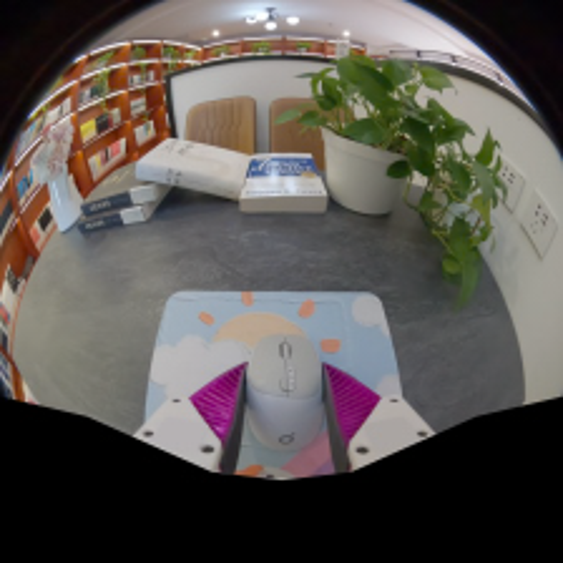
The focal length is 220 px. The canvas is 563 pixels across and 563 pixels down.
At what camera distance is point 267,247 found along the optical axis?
297mm

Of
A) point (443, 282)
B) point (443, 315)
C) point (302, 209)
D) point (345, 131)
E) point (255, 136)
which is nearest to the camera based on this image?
point (345, 131)

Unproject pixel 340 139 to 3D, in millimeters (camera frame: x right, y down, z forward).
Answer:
(83, -200, 257)

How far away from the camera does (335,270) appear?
27.4 centimetres

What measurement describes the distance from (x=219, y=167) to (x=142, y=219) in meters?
0.177

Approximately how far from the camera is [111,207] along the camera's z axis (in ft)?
1.062

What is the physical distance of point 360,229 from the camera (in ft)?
1.069

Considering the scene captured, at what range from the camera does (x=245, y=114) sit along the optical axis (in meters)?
0.906

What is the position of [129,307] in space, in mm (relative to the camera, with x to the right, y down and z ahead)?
(-198, 35, 233)

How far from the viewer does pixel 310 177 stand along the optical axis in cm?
37.0

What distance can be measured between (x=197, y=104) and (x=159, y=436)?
136.4cm

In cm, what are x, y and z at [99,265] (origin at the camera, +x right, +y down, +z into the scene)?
(-31.8, -2.7, 27.9)

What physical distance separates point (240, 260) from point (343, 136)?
0.802 feet

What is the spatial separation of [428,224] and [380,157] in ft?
0.570

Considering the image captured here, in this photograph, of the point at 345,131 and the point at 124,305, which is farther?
the point at 124,305

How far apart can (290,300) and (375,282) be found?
0.113m

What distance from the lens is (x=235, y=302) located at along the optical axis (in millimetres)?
241

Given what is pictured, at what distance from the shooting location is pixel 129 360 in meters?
0.191

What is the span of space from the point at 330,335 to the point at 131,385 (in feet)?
0.734

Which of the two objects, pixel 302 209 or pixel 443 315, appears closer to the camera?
pixel 443 315

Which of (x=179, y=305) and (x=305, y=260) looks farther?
(x=305, y=260)

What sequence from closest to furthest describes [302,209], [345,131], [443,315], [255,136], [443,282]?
[345,131] < [443,315] < [443,282] < [302,209] < [255,136]

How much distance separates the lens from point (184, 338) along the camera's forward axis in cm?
21.2
